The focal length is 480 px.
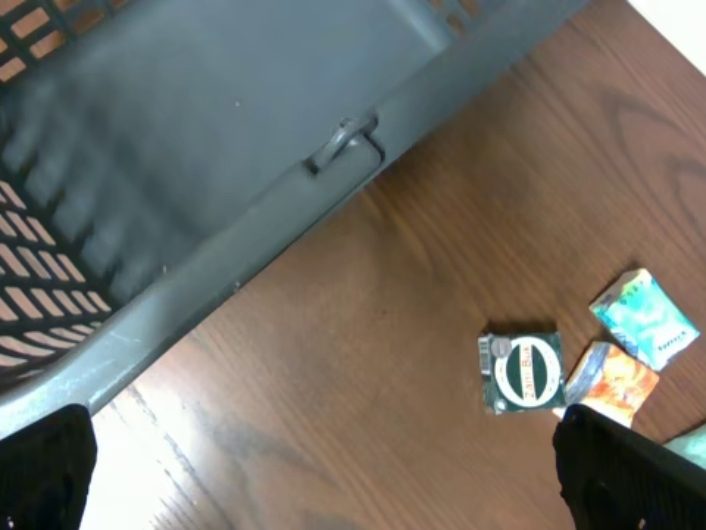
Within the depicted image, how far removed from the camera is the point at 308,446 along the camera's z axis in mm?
380

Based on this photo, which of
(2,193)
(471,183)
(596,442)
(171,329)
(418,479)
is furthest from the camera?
(471,183)

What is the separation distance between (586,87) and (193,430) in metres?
0.476

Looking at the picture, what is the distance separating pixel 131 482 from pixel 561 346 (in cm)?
37.4

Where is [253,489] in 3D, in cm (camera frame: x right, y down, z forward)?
(-7.8, 17.6, 36.8)

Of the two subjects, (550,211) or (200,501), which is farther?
(550,211)

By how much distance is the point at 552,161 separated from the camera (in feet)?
1.505

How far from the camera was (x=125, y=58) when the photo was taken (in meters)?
0.366

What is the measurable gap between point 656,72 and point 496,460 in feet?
1.345

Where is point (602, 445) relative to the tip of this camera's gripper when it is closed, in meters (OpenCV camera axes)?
(0.049, -0.004, -0.014)

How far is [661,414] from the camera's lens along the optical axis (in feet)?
1.463

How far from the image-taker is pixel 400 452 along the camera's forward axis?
0.395 m

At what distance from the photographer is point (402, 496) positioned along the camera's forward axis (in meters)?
0.390

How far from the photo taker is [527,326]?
0.431m

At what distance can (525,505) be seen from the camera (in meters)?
0.410

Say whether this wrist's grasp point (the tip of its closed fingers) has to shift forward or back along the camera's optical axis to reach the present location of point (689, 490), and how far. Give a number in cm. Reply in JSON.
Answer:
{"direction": "back", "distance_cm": 2.9}

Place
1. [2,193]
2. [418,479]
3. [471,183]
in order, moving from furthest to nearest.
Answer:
1. [471,183]
2. [418,479]
3. [2,193]

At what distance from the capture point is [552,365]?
1.322ft

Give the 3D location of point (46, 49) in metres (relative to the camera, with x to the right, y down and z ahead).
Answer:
(-0.236, -0.166, 0.348)

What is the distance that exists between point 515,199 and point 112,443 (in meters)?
0.397

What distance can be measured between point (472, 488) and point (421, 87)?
0.365m

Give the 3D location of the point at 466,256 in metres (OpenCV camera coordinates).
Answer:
(0.099, -0.007, 0.429)

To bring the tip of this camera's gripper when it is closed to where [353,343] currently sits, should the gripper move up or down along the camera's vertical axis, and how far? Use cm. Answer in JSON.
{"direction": "down", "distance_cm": 3.1}

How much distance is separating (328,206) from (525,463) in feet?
1.230

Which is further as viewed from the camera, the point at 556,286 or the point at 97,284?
the point at 556,286

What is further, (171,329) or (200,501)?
(200,501)

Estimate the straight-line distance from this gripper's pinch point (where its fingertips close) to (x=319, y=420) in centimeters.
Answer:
30.5
